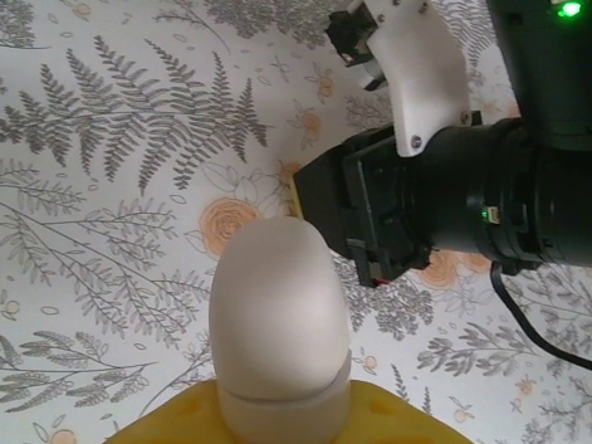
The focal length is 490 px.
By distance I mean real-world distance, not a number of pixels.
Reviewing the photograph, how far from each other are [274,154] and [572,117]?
0.194m

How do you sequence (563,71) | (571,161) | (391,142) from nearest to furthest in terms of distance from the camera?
1. (563,71)
2. (571,161)
3. (391,142)

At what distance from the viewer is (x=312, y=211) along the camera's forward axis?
263 millimetres

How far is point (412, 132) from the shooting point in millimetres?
212

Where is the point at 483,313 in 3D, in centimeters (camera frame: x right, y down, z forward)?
(13.2, 6.5, 35.0)

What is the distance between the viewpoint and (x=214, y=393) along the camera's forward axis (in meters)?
0.080

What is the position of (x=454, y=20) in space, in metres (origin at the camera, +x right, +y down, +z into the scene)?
(0.138, -0.176, 0.438)

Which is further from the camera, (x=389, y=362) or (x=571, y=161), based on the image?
(x=389, y=362)

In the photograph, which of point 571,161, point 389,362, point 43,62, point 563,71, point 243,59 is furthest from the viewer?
point 243,59

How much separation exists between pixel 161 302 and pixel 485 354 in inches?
8.82

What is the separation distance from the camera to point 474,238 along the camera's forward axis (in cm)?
20.5

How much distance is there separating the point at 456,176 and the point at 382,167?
3.0 centimetres

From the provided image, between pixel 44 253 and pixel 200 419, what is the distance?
203mm

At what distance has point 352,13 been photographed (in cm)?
20.7

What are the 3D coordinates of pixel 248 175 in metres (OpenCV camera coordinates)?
(-0.030, -0.029, 0.304)

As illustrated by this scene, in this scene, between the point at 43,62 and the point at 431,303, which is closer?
the point at 43,62

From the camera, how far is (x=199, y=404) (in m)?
0.077

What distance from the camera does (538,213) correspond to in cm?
17.9

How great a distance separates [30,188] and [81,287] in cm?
5.8

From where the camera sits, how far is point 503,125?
7.86 inches

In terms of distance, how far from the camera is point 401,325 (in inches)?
12.51

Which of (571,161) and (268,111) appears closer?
(571,161)
